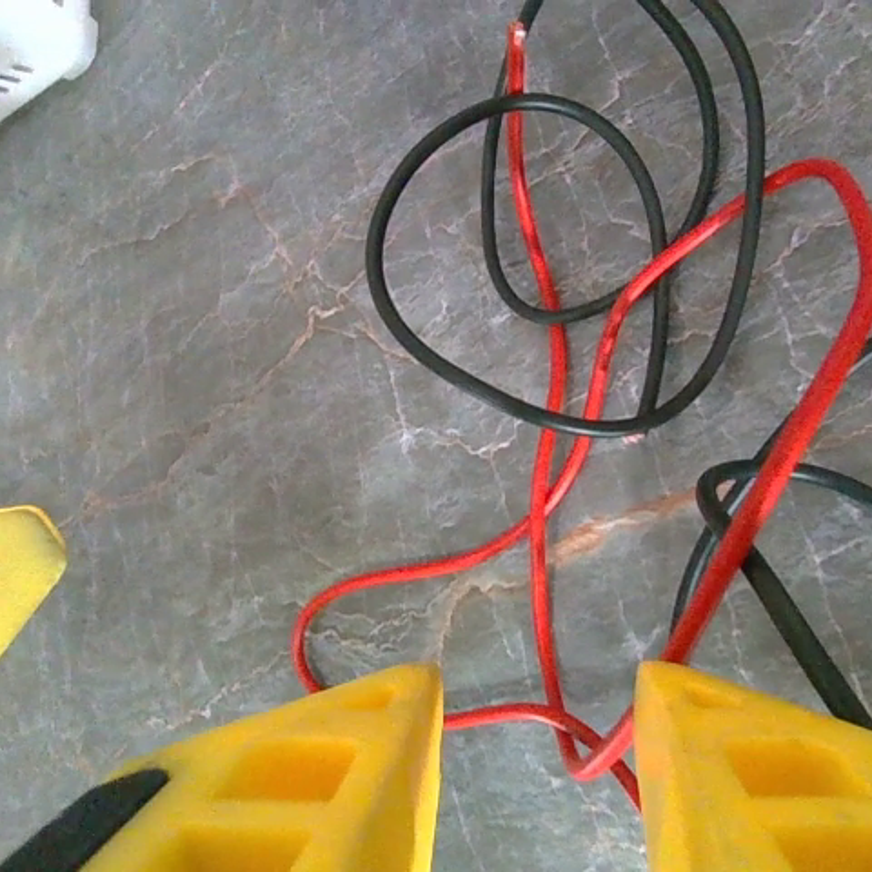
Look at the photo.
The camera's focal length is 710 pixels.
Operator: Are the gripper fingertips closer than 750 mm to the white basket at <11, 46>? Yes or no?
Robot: Yes
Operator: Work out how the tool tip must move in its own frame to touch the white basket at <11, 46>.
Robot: Left: 204 mm, up: 87 mm, forward: 242 mm
